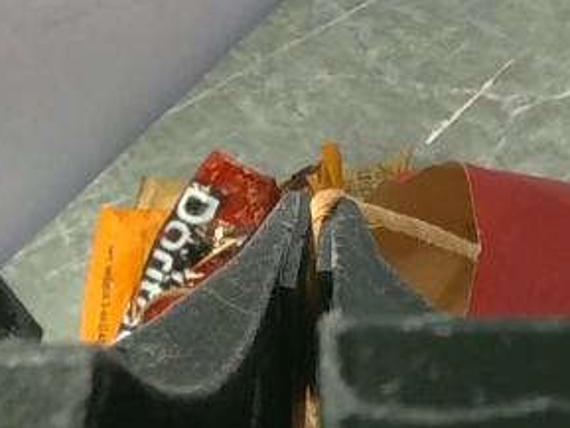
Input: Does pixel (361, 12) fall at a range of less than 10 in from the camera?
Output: No.
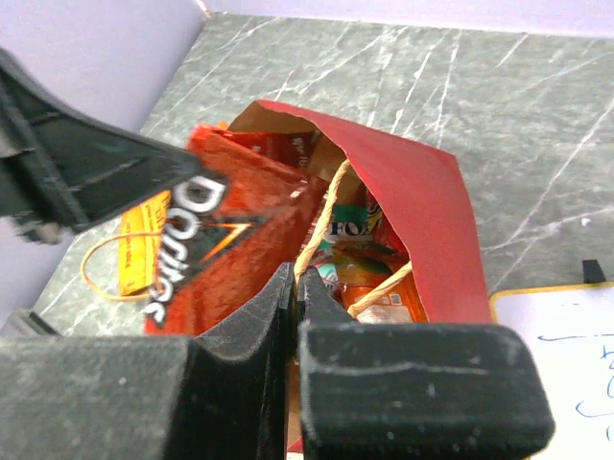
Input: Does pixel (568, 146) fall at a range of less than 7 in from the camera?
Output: No.
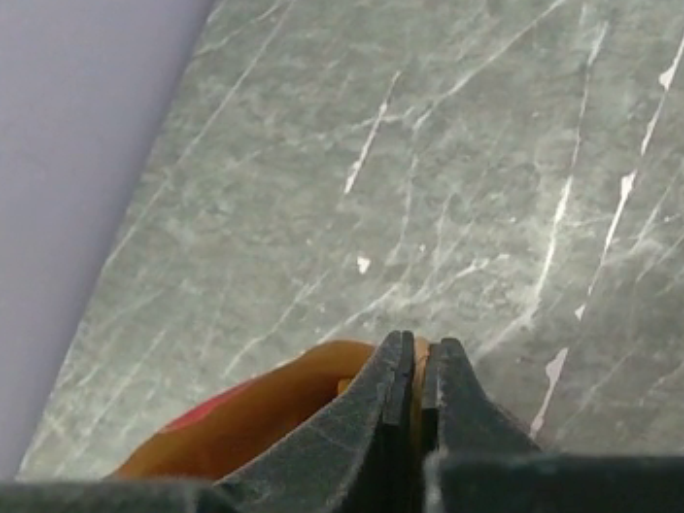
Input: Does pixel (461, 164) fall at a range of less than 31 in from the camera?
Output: Yes.
